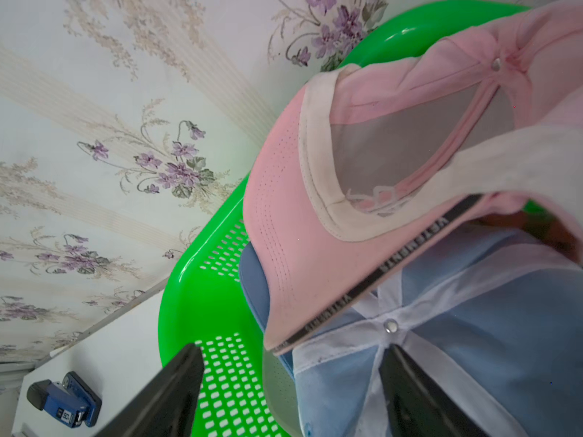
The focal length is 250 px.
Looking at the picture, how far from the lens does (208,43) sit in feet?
0.636

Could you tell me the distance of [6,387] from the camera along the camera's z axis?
60.0cm

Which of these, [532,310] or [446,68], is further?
[446,68]

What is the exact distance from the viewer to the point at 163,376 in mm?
76

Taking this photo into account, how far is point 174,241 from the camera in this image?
0.380 metres

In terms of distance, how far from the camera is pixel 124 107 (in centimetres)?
21.4

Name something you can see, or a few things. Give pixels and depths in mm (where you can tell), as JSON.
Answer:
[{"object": "light blue cap", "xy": [484, 359], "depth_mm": 110}, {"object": "pink cap", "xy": [407, 144]}]

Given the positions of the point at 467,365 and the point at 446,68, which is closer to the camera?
the point at 467,365

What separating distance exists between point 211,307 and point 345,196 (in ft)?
0.637

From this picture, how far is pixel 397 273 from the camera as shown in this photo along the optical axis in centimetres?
13.5

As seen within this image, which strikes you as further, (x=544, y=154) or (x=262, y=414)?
(x=262, y=414)

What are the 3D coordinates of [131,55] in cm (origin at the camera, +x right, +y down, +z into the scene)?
(-12.4, -11.8, 18.6)

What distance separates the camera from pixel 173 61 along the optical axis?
0.644 feet

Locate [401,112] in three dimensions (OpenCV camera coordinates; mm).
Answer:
(84, -76, 190)

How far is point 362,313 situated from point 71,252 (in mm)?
411

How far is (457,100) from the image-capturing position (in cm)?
17.2

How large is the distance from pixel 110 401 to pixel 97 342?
0.123 m

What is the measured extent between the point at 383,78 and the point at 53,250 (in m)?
0.446
